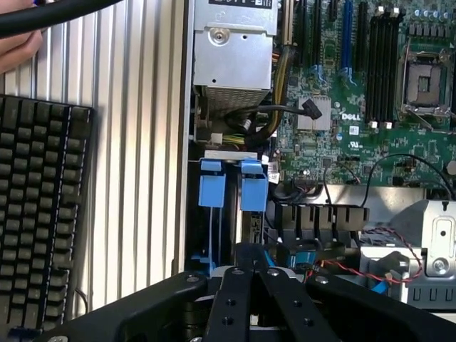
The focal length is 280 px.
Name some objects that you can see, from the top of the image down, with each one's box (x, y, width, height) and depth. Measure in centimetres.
green motherboard: [277, 0, 179, 187], 37.2 cm
black RAM slot: [311, 0, 10, 66], 35.6 cm
black RAM slot: [296, 0, 13, 67], 35.8 cm
silver power supply: [194, 0, 84, 110], 22.0 cm
black RAM slot: [354, 1, 14, 71], 36.5 cm
black RAM slot: [377, 8, 19, 114], 37.2 cm
black RAM slot: [386, 9, 19, 114], 37.2 cm
black RAM slot: [373, 14, 15, 108], 37.5 cm
black RAM slot: [365, 17, 15, 106], 37.2 cm
black keyboard: [0, 95, 93, 238], 34.0 cm

